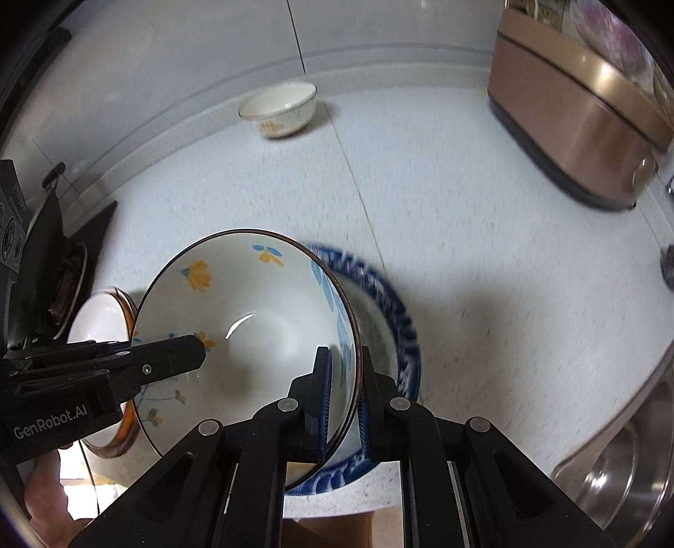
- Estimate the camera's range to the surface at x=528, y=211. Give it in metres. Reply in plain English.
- Depth: 0.231 m.
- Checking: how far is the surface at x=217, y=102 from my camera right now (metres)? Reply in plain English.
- 0.318 m or so.
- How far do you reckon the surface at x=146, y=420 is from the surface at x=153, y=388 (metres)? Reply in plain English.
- Looks like 0.022 m.
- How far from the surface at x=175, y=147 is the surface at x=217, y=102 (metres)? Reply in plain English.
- I'd say 0.122 m.
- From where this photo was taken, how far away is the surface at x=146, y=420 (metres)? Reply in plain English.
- Depth: 0.096 m.
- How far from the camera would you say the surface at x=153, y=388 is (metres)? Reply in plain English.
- 0.113 m, roughly.
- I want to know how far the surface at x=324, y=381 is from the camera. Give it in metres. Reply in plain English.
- Close to 0.091 m.
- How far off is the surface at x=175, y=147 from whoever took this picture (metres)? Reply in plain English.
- Roughly 0.362 m.
